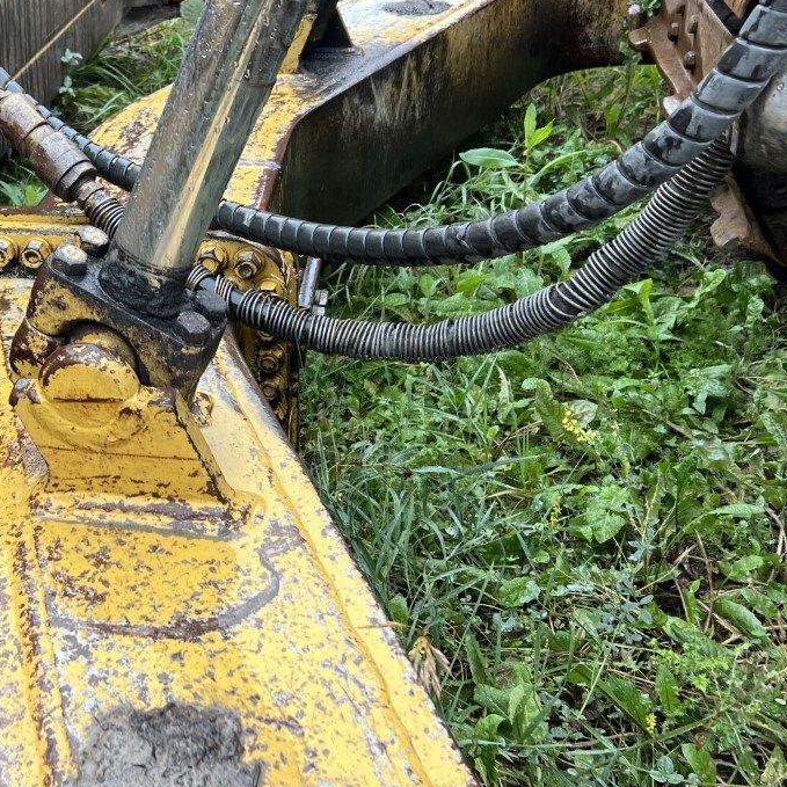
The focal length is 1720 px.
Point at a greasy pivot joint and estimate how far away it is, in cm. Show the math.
Position in the image: (101, 307)
Endpoints: (31, 294), (215, 349)
Apparent size = sqrt((215 - 31)**2 + (349 - 294)**2) = 192 px
Real size ~ 19.4 cm
Depth = focal length * real size / apparent size = 1720 * 19.4 / 192 = 173.8 cm
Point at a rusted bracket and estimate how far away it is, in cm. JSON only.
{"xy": [218, 257], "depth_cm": 209.0}
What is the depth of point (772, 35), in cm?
156.2
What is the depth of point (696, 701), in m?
2.06
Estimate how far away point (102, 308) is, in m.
1.74
